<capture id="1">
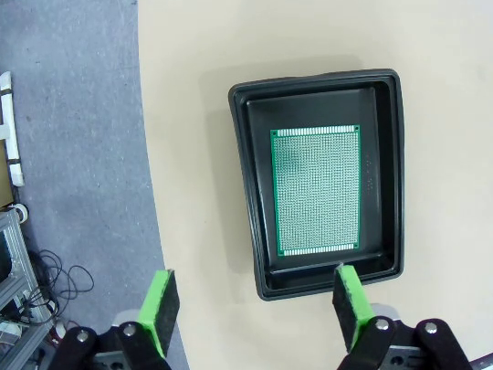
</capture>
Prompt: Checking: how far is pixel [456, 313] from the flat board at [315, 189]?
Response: 0.264 m

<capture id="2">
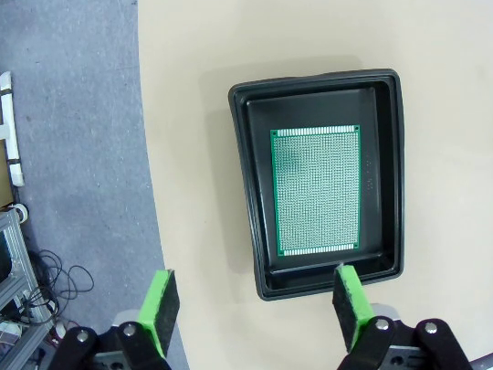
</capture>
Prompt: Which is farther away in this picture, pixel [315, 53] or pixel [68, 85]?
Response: Pixel [68, 85]

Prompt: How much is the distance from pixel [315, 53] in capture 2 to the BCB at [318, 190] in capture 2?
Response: 0.120 m

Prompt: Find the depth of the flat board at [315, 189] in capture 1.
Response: 0.289 m

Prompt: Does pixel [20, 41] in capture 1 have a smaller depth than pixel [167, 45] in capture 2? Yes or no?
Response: No

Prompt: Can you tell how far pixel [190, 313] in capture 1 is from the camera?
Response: 0.331 m

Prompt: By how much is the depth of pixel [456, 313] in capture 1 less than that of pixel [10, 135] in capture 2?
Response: 0.749 m

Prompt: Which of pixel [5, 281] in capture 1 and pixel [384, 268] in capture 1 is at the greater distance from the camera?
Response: Pixel [5, 281] in capture 1

